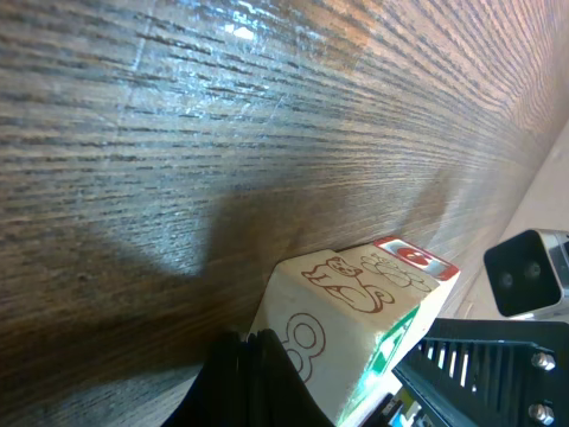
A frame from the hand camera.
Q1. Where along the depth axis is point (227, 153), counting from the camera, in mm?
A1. Roughly 65 millimetres from the viewpoint.

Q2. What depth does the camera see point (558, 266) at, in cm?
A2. The depth is 20.1 centimetres.

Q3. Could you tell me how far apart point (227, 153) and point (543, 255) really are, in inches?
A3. Roughly 7.9 inches.

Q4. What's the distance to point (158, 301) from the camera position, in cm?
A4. Estimated at 6.8 centimetres.

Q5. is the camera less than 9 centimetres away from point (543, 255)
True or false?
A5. False.

